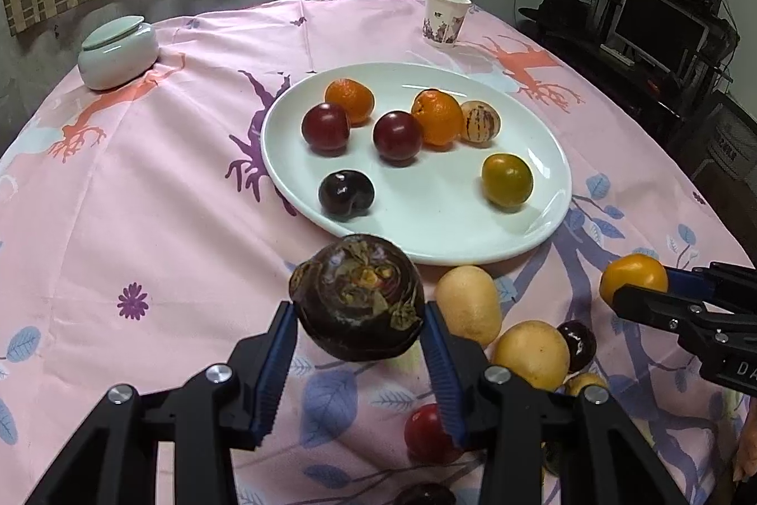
- Can you measure the lidded celadon jar at <118, 54> to the paper cup at <445, 18>?
(A) 477 mm (B) 863 mm (C) 1563 mm (D) 2830 mm
- (A)
- How far does the lidded celadon jar at <118, 54> lie from the point of view of this shot?
(A) 649 mm (B) 356 mm
- (B)
- Give your best guess for how wide the dark purple mangosteen at <357, 297> is.
(A) 27 mm (B) 42 mm
- (B)
- Ranking the dark purple mangosteen at <357, 297> and the paper cup at <445, 18> by distance from the camera, which comes out farther?
(A) the dark purple mangosteen (B) the paper cup
- (B)
